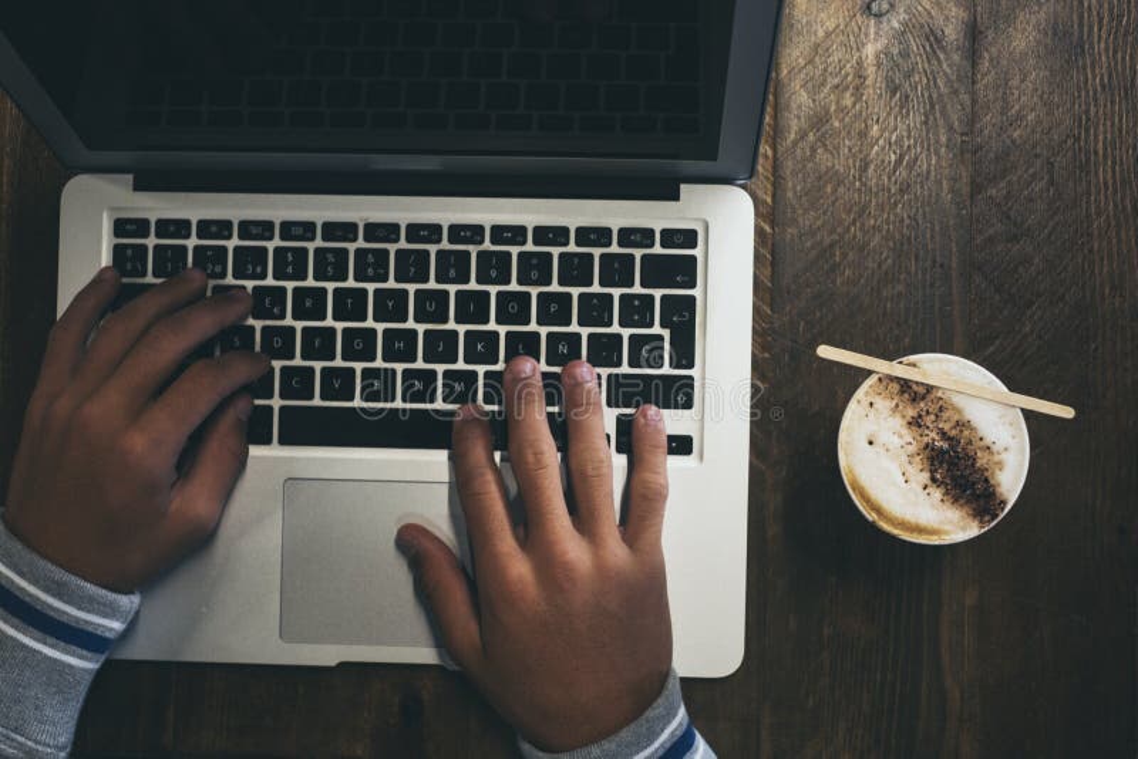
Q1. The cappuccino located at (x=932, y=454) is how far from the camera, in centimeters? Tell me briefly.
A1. The depth of the cappuccino located at (x=932, y=454) is 49.4 centimeters.

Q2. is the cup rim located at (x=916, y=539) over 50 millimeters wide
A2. yes

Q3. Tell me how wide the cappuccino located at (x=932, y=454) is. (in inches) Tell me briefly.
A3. The true width of the cappuccino located at (x=932, y=454) is 3.3 inches.

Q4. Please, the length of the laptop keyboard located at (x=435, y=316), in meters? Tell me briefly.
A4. The object referred to as the laptop keyboard located at (x=435, y=316) is roughly 0.267 meters long.

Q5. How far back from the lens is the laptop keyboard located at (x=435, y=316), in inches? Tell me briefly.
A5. The z-distance from the camera to the laptop keyboard located at (x=435, y=316) is 19.9 inches.

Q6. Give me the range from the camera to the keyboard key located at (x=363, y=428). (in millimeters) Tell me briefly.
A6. The camera is separated from the keyboard key located at (x=363, y=428) by 507 millimeters.

